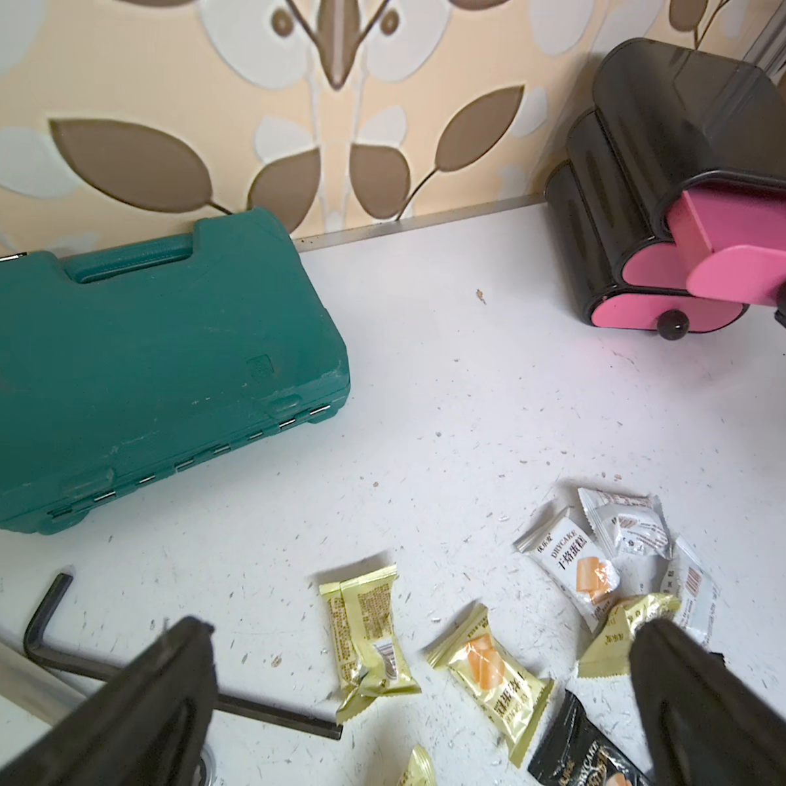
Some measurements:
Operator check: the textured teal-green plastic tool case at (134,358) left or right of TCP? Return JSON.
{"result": "left"}
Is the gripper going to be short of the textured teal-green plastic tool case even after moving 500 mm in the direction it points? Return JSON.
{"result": false}
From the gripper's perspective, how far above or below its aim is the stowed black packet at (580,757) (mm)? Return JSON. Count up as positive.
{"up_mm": -240}
